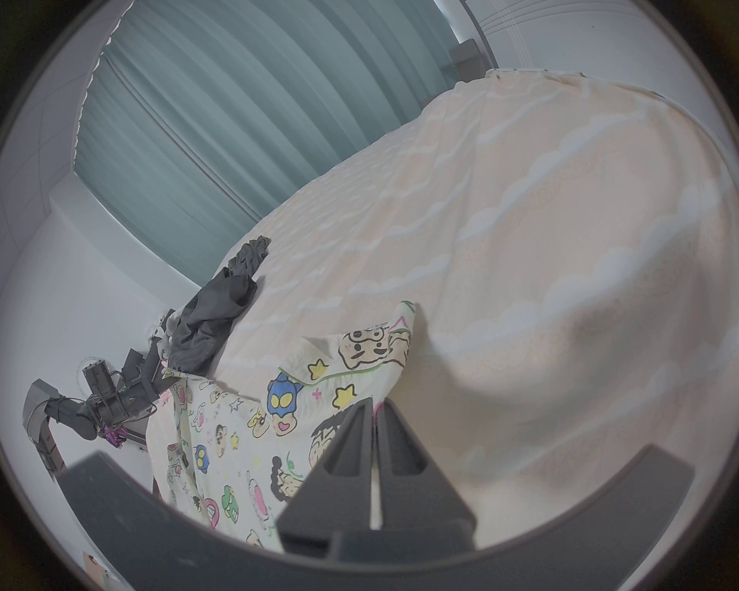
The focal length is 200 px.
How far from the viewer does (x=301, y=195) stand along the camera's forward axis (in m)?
0.838

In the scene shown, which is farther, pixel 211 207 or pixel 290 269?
pixel 211 207

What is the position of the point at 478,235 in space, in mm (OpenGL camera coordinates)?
(80, 43, -131)

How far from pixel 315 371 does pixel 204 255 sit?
7.617 ft

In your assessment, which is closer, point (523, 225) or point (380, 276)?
point (523, 225)

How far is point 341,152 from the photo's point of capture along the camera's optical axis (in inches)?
41.61

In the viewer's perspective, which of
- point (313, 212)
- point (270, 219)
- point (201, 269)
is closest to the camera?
point (313, 212)

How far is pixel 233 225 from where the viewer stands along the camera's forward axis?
144.2cm

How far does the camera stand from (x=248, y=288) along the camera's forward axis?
0.427 m

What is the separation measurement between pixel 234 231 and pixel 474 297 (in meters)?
1.931

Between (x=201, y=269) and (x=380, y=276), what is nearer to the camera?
(x=380, y=276)

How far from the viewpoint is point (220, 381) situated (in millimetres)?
304

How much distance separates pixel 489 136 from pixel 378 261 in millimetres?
171

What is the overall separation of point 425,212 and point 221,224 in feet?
6.178

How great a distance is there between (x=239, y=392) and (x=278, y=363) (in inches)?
3.94

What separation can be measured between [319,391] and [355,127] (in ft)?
4.304

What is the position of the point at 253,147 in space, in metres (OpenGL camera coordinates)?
(-0.744, 0.954, -0.989)

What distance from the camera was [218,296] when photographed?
36.7 centimetres

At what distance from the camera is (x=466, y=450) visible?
0.264ft

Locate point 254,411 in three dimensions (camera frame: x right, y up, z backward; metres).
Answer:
(-0.127, -0.128, -0.182)

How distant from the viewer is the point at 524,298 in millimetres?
93

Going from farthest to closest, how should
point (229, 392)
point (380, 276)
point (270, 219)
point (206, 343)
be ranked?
point (270, 219) > point (206, 343) > point (229, 392) > point (380, 276)

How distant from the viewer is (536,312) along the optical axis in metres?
0.084
